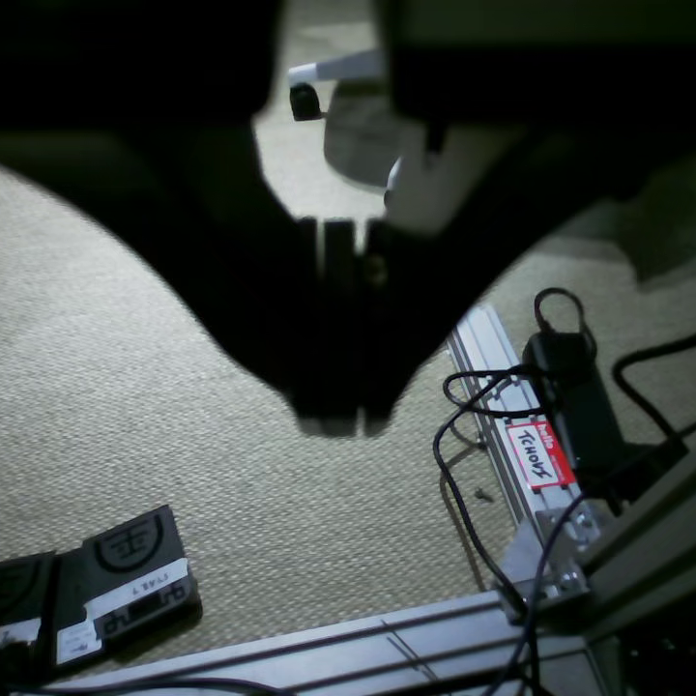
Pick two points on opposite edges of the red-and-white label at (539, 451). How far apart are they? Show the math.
Real size ≈ 7.5 cm
Endpoints: (527, 422), (553, 485)
Size in the image = √((553 - 527)² + (485 - 422)²) = 68 px
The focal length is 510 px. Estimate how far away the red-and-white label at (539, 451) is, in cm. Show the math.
Distance = focal length · real size / size in the image = 510 · 7.5 / 68 = 56.2 cm
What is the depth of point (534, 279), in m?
0.865
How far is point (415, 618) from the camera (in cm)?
47.0
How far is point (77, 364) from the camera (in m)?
0.732
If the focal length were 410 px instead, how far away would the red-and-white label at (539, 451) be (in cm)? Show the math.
Distance = focal length · real size / size in the image = 410 · 7.5 / 68 = 45.2 cm
